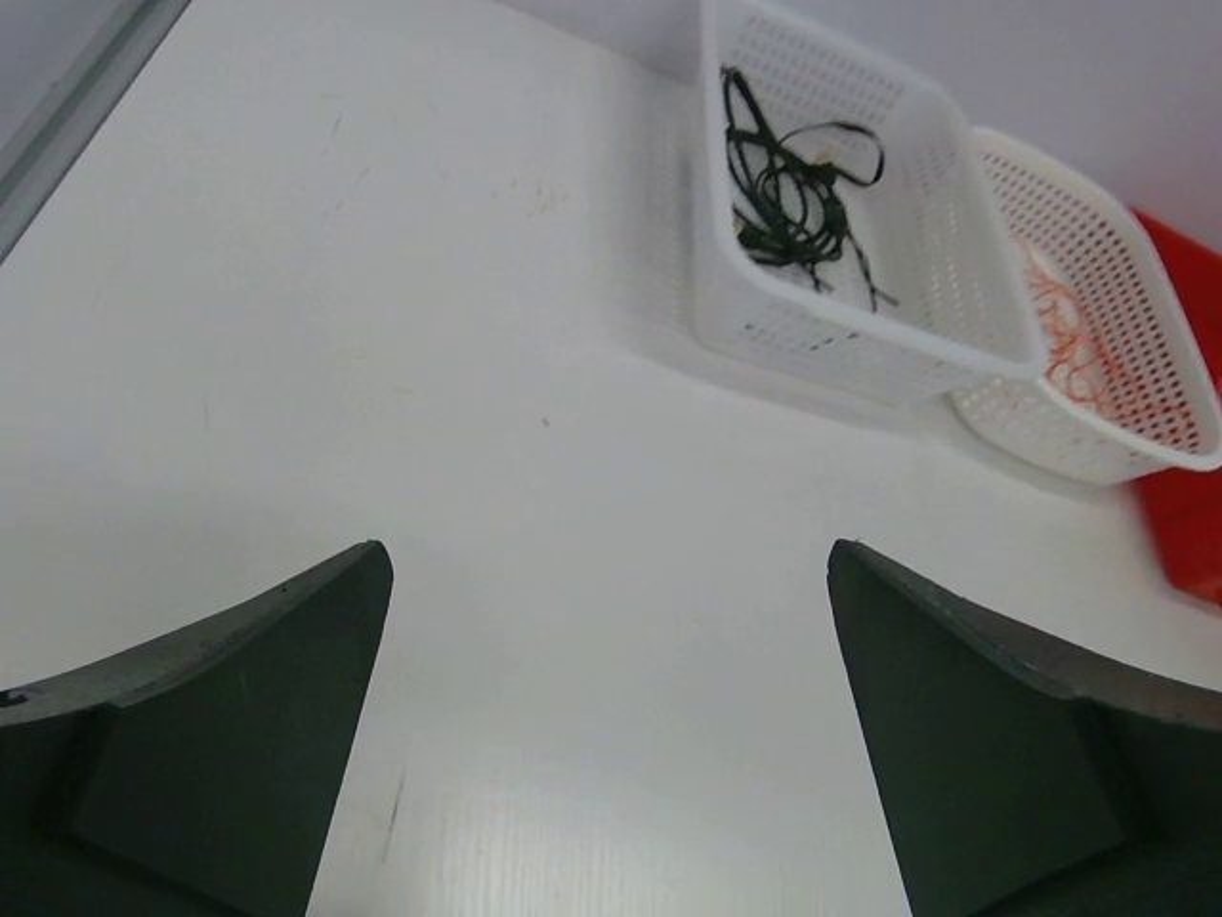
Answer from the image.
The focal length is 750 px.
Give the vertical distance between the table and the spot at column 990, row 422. Its height is 2.1 centimeters.
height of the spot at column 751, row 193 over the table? Its height is 1.9 centimeters.
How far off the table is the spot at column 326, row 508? Its height is 0.0 centimeters.
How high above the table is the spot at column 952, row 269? Its height is 5.7 centimeters.
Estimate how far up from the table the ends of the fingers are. I'd estimate 24.4 centimeters.
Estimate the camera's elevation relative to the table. It's 37.3 centimeters up.
